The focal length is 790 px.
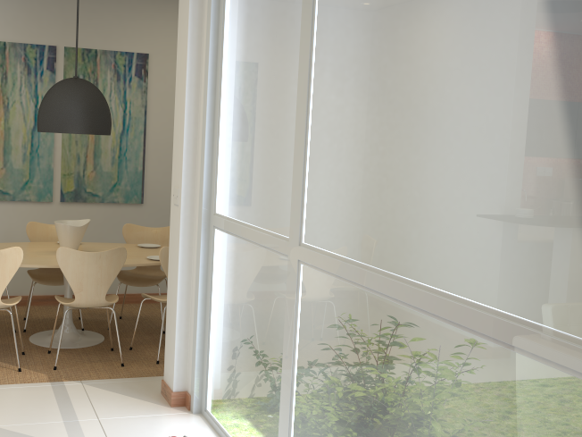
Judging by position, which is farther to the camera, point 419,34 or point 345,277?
point 345,277

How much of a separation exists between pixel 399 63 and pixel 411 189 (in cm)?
45

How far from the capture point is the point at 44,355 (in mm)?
5992

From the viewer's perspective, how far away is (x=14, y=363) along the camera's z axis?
5.74 metres

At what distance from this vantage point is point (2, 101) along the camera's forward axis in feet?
24.0

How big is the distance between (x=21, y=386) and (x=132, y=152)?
320 centimetres

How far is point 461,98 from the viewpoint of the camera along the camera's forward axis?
2466mm

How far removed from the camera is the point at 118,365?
5.87 metres

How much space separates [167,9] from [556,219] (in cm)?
643

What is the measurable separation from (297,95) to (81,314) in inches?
180

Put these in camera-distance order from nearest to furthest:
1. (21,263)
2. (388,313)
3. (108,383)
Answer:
(388,313), (108,383), (21,263)

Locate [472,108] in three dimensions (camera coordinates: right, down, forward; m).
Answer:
(0.54, -0.33, 2.42)

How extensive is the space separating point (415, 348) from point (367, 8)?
1.29 metres

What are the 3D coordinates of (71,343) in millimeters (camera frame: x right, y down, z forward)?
(-1787, 1019, 6343)

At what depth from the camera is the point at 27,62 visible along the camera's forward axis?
736 centimetres

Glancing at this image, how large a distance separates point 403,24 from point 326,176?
2.58ft

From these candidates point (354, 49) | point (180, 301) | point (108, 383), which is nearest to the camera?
point (354, 49)

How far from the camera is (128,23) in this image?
771 centimetres

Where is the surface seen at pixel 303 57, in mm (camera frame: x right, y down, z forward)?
(56, -719, 3544)

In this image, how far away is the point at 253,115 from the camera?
4.18 m

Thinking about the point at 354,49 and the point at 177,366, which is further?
the point at 177,366

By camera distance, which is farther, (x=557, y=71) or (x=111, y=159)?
(x=111, y=159)

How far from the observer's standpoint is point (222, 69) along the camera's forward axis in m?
4.67
